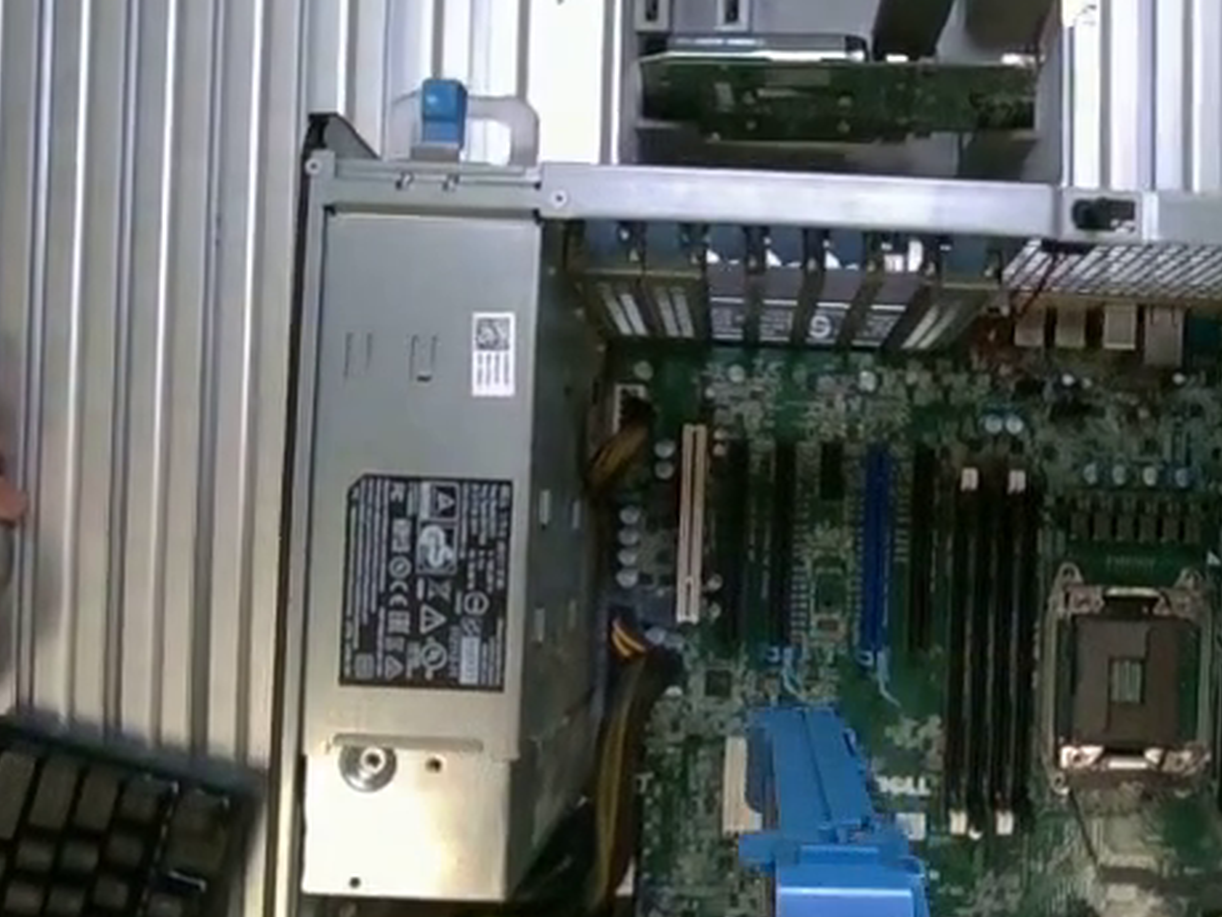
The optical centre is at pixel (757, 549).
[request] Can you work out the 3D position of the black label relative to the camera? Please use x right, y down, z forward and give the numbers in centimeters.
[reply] -10.1, -0.3, 31.9
